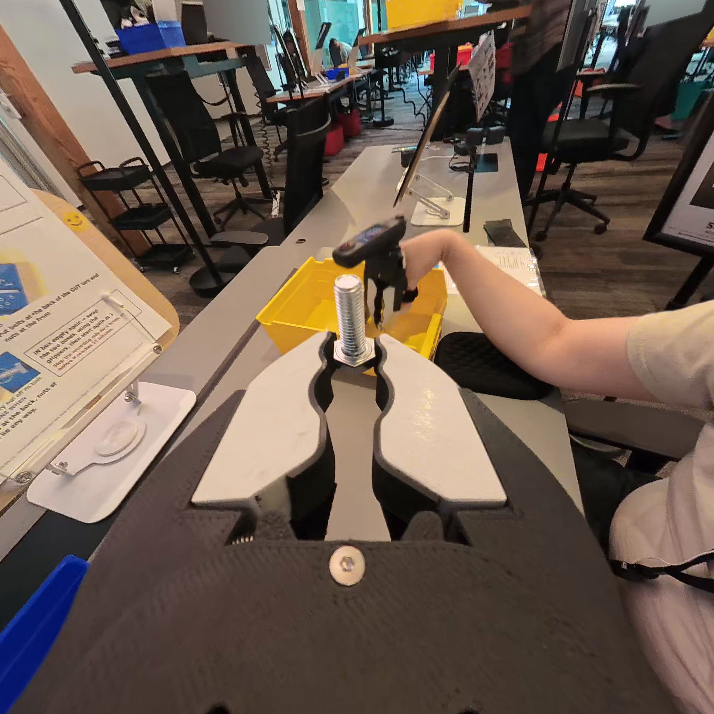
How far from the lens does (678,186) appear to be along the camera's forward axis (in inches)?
24.32

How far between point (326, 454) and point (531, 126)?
7.896 feet

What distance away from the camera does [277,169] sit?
4066 millimetres

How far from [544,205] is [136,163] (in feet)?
18.049

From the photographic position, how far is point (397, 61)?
5.448 feet

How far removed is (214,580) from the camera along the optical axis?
0.048 metres

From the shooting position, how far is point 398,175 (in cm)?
135.0

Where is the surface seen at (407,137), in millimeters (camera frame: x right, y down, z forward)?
(720, -3144, 4281)

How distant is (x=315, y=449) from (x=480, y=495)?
3.9 cm

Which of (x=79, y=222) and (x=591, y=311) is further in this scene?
(x=591, y=311)

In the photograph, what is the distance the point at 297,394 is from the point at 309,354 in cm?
2.3

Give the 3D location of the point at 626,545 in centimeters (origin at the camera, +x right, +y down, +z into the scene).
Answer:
(34.2, 23.9, 38.0)

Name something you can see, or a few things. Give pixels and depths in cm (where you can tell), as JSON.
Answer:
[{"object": "grey table", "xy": [216, 340], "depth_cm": 65.1}, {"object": "steel bolt", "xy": [349, 309], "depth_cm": 10.3}, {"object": "clear stand", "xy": [58, 328]}, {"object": "yellow bin", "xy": [305, 309], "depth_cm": 66.1}]

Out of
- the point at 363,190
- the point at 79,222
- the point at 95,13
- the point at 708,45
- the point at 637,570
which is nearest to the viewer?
the point at 637,570

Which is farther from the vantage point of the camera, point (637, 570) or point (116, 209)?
point (116, 209)

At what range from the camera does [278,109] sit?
4061mm

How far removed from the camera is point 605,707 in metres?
0.037

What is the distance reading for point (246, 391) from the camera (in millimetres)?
94
